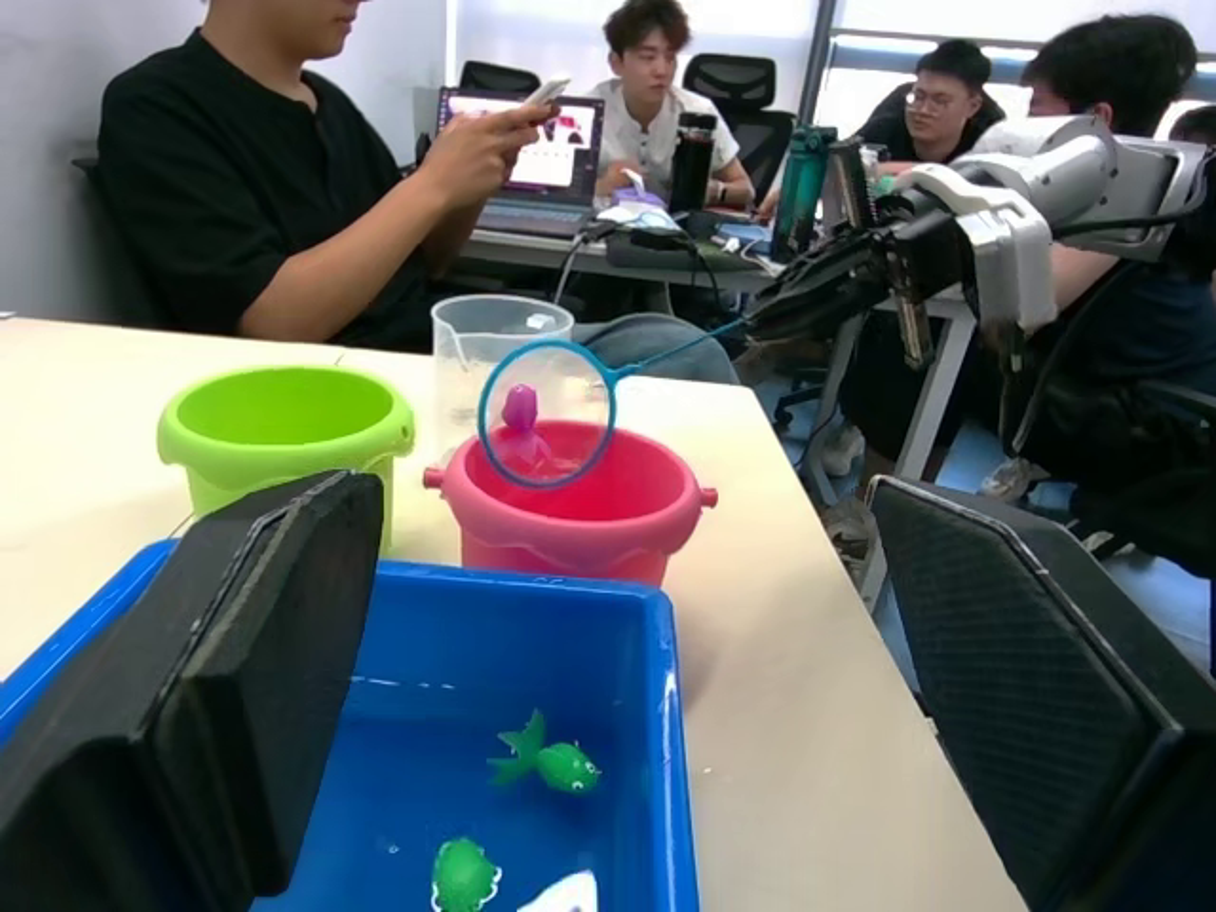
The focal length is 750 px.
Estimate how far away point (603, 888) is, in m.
0.247
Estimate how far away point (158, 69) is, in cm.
84.5
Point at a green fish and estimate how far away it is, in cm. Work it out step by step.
Location: (466, 878)
Edge pixels: (434, 874), (500, 874)
Apparent size = 500 - 434 = 66 px
Actual size: about 2.2 cm
Depth = focal length * actual size / apparent size = 750 * 2.2 / 66 = 25.0 cm
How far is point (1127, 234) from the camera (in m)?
0.378
